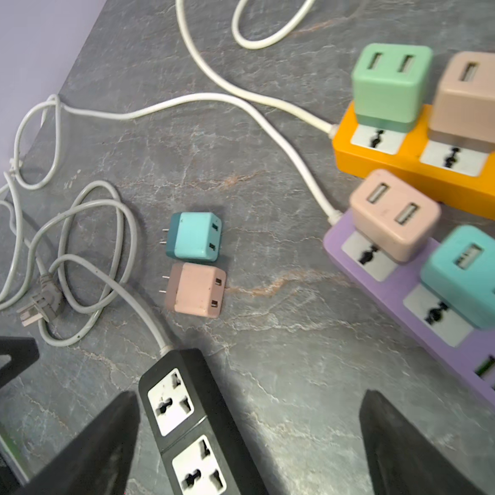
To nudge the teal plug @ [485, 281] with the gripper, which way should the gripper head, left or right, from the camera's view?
Right.
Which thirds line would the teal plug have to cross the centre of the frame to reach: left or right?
Left.
